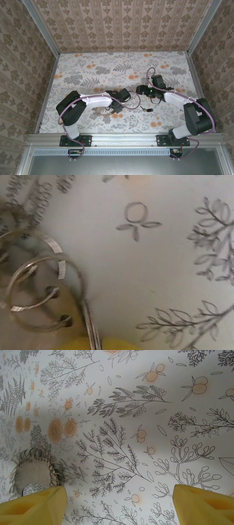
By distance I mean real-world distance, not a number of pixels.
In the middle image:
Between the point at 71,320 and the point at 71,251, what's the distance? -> Roughly 2.1 cm.
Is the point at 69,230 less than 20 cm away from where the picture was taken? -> Yes.
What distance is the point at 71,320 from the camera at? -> Roughly 9.7 cm.
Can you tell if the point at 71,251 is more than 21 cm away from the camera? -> No.
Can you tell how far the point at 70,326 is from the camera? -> Roughly 9.7 cm.
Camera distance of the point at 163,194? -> Roughly 8.4 cm.
